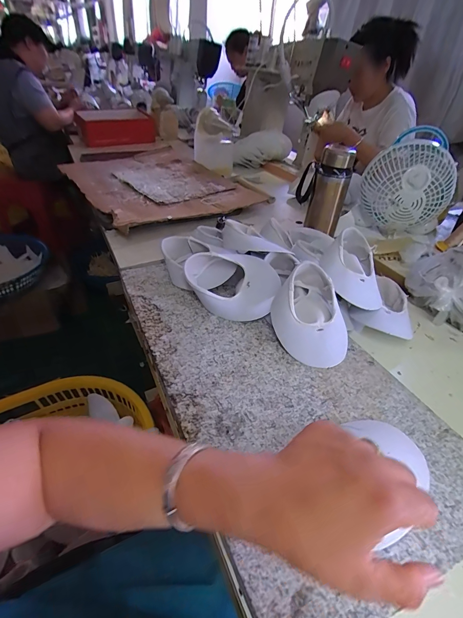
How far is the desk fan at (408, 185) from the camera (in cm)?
78.9
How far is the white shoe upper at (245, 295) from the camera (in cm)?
53.7
